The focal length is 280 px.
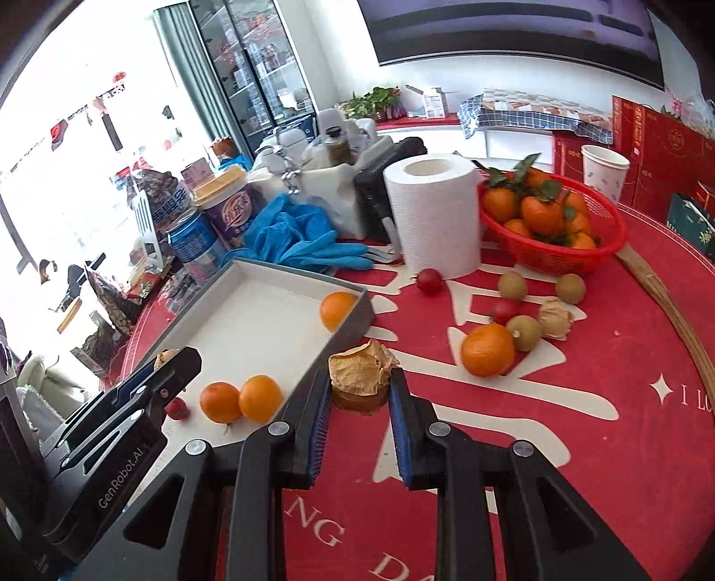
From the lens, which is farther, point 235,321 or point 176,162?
point 176,162

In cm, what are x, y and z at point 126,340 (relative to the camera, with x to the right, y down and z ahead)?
(-48.5, 7.3, 41.6)

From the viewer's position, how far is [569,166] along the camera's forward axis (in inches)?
33.30

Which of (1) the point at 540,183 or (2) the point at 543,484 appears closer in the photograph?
(2) the point at 543,484

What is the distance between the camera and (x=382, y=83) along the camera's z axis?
1431 mm

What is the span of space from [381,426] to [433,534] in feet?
0.267

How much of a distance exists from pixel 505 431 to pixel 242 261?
31.8 centimetres

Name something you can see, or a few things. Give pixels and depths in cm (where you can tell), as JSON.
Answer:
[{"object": "paper cup", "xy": [603, 174]}, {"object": "paper roll", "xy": [431, 215], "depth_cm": 20.2}]

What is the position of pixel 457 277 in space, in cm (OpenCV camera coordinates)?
(9.0, -2.6, 24.4)

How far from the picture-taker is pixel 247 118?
6.313 ft

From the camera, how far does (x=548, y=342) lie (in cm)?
17.3

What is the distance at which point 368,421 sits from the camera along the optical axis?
0.176 metres

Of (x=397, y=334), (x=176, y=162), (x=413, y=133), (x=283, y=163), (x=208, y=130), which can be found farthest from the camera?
(x=176, y=162)

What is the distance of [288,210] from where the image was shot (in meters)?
0.317

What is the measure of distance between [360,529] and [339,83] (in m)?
2.293

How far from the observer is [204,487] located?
1.97 inches

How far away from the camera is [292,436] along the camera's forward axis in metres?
0.073

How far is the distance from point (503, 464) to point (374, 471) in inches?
4.40
